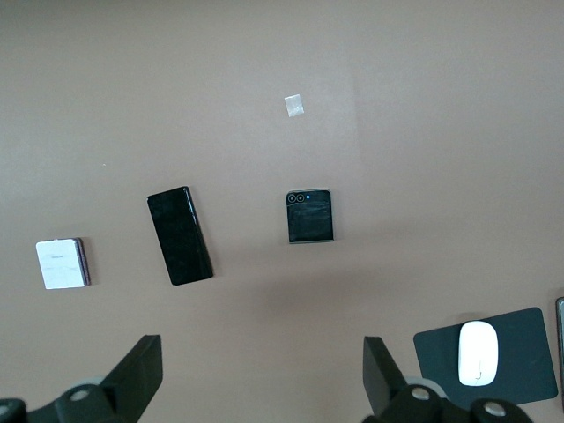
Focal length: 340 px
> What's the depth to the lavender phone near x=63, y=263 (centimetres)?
59 centimetres
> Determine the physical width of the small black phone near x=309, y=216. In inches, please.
3 inches
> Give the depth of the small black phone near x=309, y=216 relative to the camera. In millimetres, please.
546 millimetres
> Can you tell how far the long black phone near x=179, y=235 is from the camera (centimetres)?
57 centimetres
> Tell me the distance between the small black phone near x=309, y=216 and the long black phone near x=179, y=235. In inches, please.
9 inches
